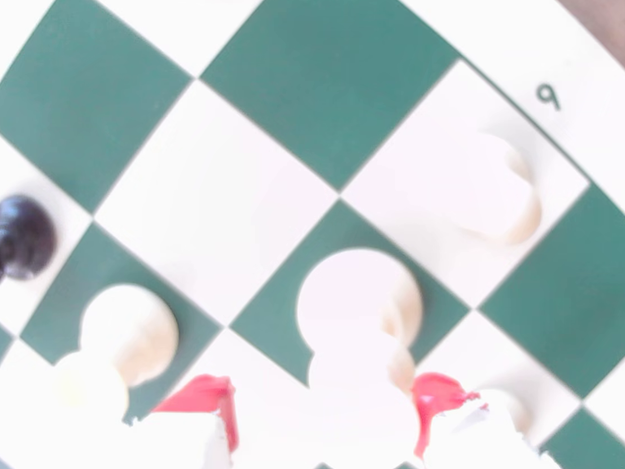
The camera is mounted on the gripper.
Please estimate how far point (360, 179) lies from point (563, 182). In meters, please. 0.042
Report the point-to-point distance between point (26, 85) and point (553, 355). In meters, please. 0.131
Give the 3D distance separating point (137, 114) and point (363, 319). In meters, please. 0.061
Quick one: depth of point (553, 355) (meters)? 0.146
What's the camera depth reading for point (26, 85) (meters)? 0.136
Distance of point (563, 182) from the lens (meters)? 0.136
